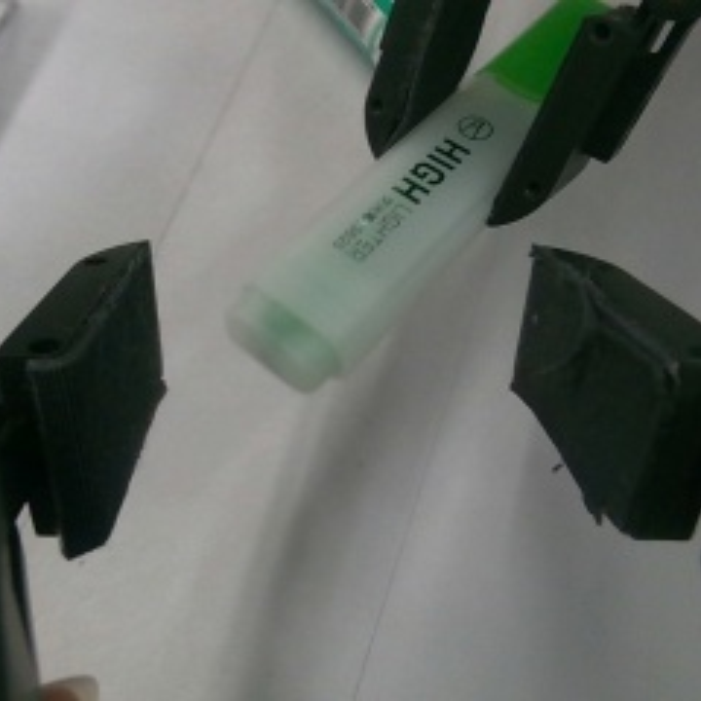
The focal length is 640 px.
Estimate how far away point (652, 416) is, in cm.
7.7
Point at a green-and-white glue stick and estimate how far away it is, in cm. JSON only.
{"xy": [313, 313], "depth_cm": 10.7}
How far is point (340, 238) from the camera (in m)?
0.11
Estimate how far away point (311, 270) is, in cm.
11.0
